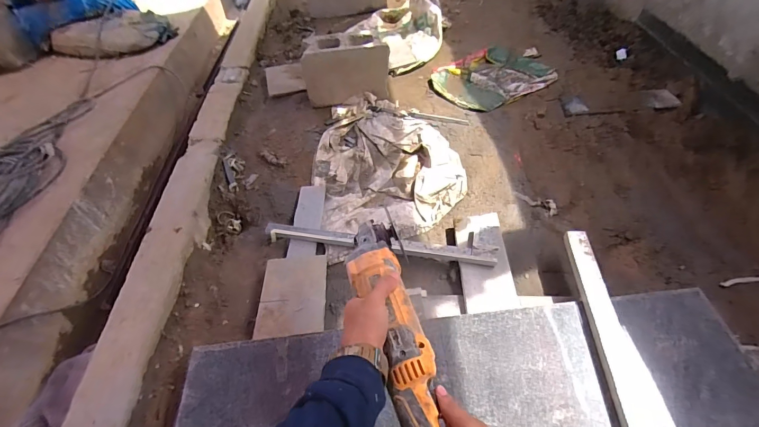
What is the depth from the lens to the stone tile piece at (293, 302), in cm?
79.3
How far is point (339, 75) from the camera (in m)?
1.175
